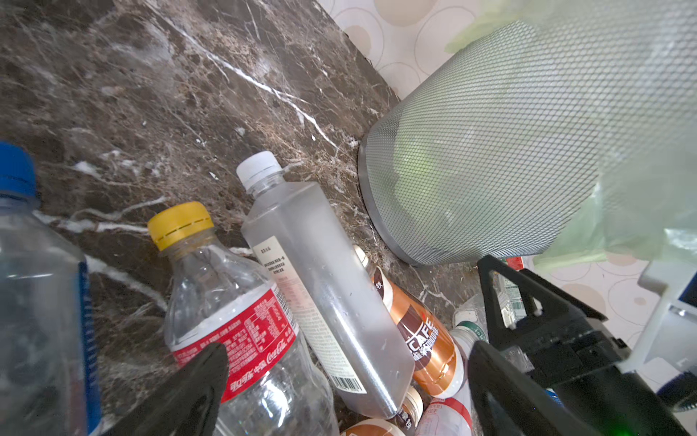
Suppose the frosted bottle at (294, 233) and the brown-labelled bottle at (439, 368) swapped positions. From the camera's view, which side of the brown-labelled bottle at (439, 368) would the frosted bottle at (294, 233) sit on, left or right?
right
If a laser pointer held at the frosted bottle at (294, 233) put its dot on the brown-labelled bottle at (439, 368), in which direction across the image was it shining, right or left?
right
